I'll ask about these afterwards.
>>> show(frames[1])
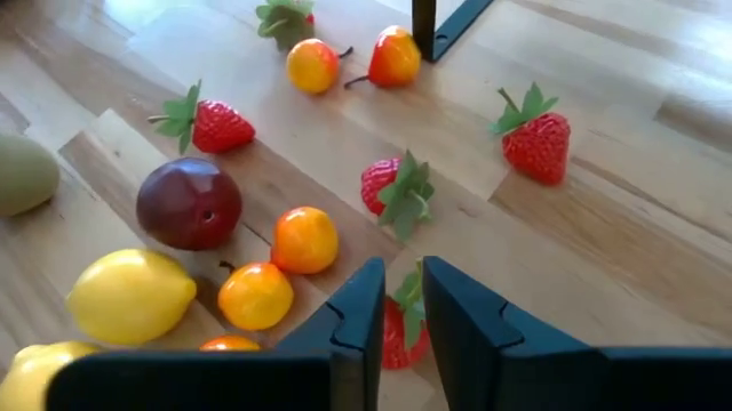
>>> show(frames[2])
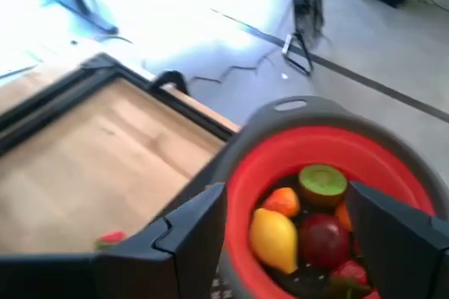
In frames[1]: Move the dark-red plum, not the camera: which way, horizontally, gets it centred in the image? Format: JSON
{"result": "right"}
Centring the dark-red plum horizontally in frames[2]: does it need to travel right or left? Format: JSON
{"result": "left"}
